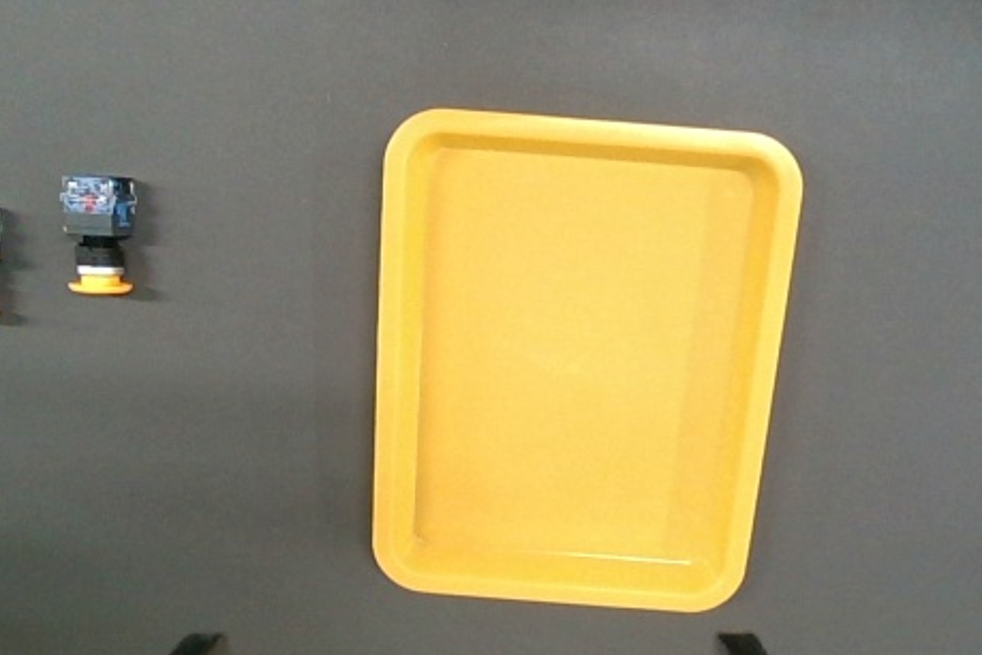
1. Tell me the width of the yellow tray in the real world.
Approximately 0.264 m.
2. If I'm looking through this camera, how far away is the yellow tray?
Approximately 0.565 m.
